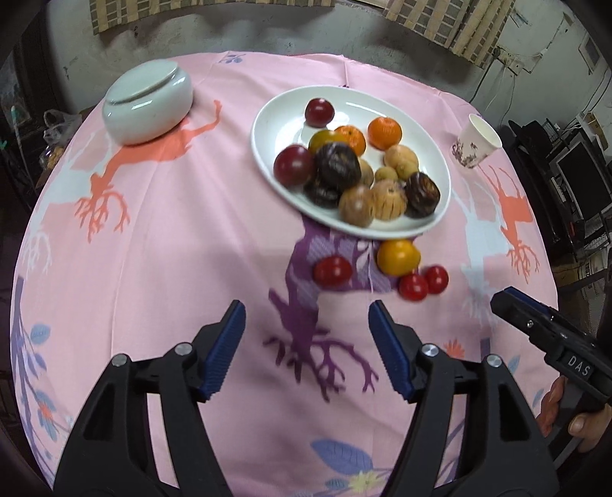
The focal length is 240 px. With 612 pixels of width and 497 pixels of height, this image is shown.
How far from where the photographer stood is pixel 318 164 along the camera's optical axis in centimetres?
19.6

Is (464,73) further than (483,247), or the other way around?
(464,73)

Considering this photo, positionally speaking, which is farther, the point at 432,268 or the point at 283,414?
the point at 432,268

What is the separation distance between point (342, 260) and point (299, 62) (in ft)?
1.356

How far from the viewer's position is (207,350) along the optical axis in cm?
7.4

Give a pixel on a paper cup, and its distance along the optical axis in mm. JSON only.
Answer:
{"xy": [474, 141], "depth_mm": 264}

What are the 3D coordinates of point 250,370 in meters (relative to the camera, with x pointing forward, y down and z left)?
(0.172, 0.106, 0.046)

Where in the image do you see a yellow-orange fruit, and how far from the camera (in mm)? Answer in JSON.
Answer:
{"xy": [399, 257], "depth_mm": 202}

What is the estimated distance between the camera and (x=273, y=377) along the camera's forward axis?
173 mm

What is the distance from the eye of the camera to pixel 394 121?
10.47 inches

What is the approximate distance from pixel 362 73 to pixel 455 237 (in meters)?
0.362

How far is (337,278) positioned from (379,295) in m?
0.054

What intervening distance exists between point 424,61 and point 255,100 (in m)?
0.879

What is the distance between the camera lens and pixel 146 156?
23.3cm

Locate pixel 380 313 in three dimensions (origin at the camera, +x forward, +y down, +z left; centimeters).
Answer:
(9.9, 3.2, -3.3)

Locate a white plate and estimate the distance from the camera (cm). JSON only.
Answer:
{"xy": [275, 115], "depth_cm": 26.7}

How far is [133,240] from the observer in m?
0.190

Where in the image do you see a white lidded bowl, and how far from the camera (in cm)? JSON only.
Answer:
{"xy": [147, 101], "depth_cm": 19.5}

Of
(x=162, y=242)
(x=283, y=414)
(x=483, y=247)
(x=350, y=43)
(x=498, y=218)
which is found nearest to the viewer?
(x=283, y=414)

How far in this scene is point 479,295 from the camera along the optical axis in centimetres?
23.5

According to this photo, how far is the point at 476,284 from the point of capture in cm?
24.0
